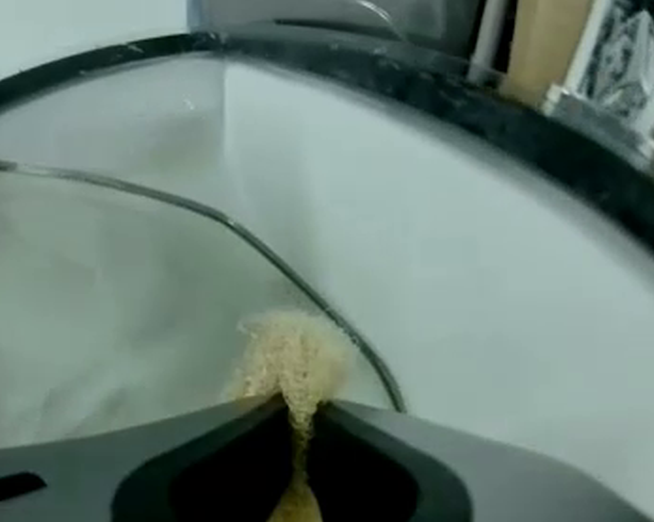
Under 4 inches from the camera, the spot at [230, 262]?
no
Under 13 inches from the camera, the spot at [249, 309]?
yes
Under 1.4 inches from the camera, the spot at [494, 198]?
no
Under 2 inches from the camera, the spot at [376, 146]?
no
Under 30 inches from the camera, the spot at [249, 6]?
yes
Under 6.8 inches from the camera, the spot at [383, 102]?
yes
